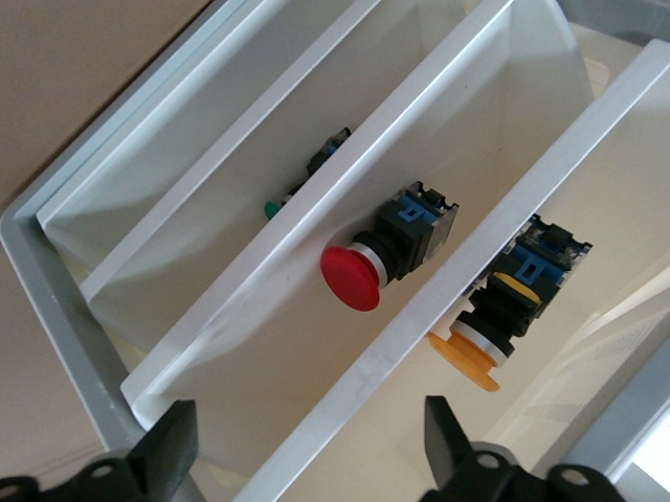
- Which is it in the photo: is the red button at 356,274 up or down from the orange-capped button at 473,350? Format: JSON
- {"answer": "up"}
- The orange-capped button at 473,350 is fixed in place; which horizontal direction should the red button at 356,274 be shifted to reach it? Format: JSON
- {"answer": "right"}
- If the gripper were moved 4 cm forward, would its fingertips pass beyond the orange-capped button at 473,350? Format: JSON
- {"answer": true}
